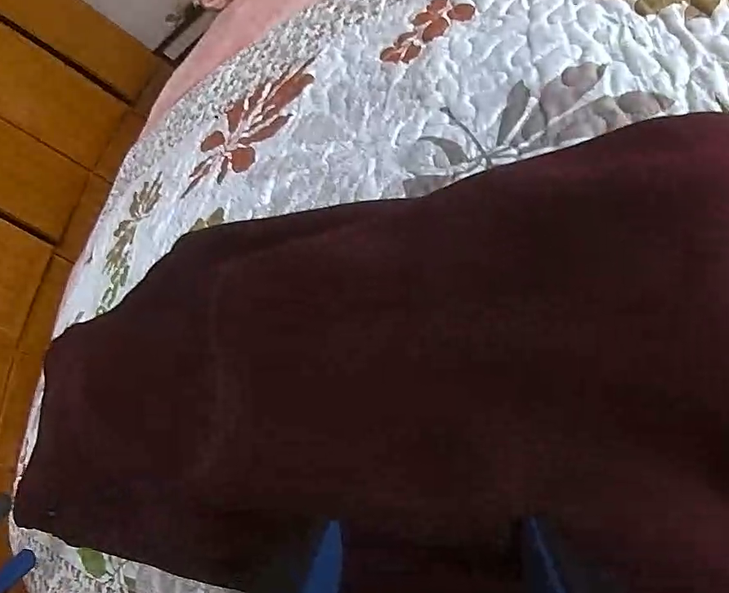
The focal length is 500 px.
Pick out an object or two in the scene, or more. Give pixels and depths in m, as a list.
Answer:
- floral quilt [678,29]: 0.198 m
- dark maroon pants [433,364]: 0.153 m

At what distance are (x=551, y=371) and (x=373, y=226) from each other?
0.317 feet

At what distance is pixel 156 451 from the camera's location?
244 millimetres

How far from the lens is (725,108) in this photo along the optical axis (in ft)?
0.529

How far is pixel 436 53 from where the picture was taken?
305 millimetres

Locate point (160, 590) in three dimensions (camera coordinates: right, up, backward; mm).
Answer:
(-128, -165, -242)

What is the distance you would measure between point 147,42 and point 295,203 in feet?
7.893

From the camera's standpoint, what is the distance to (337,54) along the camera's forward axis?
40.8 centimetres

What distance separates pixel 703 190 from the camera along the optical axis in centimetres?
11.0

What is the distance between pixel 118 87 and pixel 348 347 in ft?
7.672

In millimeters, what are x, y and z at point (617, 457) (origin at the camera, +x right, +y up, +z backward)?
(63, -39, -109)

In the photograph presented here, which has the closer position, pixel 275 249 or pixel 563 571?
pixel 563 571

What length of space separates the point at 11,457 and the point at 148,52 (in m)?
1.870

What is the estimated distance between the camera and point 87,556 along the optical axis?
12.49 inches

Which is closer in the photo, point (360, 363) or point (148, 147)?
point (360, 363)

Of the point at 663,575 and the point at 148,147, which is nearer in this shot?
the point at 663,575

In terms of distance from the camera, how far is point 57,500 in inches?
12.72

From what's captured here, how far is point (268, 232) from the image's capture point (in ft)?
0.845
